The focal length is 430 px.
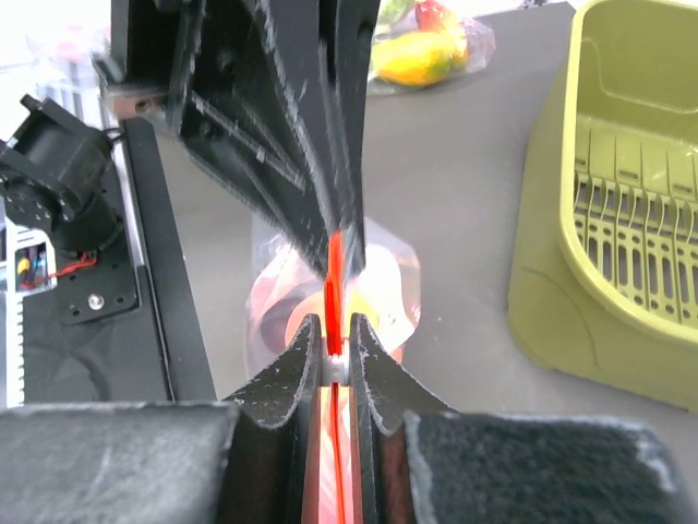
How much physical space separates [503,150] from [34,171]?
1.628 feet

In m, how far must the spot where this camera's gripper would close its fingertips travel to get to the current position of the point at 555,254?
0.220

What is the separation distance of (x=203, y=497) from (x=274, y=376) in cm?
6.2

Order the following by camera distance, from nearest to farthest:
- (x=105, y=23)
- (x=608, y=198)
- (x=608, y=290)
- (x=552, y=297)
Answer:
1. (x=608, y=290)
2. (x=552, y=297)
3. (x=105, y=23)
4. (x=608, y=198)

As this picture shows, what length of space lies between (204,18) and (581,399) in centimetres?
43.0

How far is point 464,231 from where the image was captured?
48.1 cm

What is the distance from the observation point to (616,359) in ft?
1.051

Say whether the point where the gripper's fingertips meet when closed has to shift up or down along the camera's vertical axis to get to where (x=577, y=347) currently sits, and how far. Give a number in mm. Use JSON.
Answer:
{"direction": "down", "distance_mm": 45}

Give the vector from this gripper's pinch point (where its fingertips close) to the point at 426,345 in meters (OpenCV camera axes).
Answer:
(0.080, 0.057, 0.267)

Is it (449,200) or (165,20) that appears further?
(449,200)

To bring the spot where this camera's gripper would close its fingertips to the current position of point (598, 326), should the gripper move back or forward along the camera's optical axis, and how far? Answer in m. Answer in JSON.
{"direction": "forward", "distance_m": 0.148}

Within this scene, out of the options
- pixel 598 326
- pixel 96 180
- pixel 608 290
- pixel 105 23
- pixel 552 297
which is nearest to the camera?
pixel 608 290

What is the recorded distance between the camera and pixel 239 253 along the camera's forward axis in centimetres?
45.2

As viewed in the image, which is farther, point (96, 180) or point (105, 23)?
point (105, 23)

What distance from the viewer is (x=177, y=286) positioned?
1.425 feet

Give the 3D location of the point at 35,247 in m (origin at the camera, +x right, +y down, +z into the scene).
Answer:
(-0.324, -0.019, 0.436)

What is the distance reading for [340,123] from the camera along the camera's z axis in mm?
131

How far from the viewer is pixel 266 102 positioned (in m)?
0.136

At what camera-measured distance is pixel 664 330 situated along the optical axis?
253 millimetres

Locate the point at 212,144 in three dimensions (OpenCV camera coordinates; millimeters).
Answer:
(-50, -44, 156)

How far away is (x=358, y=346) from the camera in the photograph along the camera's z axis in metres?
0.110

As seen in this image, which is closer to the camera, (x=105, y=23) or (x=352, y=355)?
(x=352, y=355)

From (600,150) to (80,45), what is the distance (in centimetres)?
59.5

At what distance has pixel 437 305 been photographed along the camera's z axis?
0.437 metres

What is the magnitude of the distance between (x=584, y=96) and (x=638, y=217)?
165 mm

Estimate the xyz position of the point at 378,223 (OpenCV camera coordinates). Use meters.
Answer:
(0.034, -0.047, 0.480)

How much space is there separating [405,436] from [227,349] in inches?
15.56
